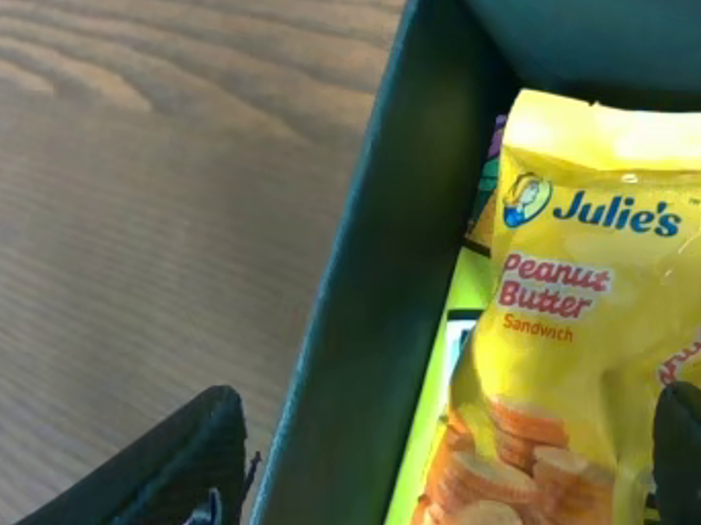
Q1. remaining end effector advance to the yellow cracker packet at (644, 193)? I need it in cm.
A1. Looks like 4.2 cm.

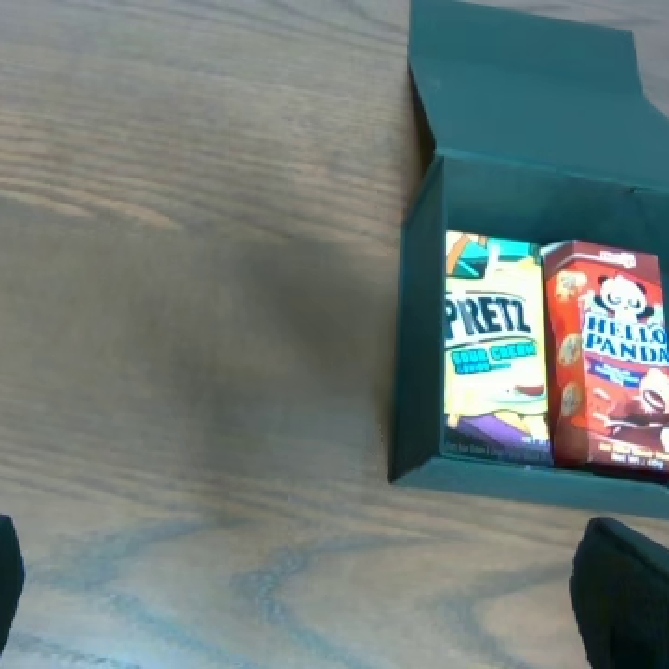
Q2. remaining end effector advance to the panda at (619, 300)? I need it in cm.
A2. Looks like 26.2 cm.

